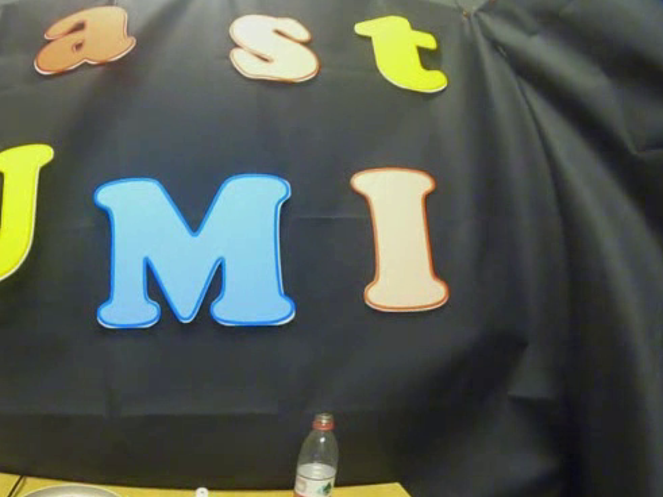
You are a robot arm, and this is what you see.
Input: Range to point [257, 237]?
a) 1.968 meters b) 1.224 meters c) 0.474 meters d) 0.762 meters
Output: d) 0.762 meters
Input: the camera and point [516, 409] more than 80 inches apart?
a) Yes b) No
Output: b) No
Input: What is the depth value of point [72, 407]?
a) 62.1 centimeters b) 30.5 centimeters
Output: a) 62.1 centimeters
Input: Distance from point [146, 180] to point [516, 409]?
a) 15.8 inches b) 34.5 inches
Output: b) 34.5 inches
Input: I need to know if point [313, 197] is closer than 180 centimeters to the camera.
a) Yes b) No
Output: a) Yes
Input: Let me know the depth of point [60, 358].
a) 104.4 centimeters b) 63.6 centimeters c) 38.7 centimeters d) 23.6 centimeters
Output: b) 63.6 centimeters
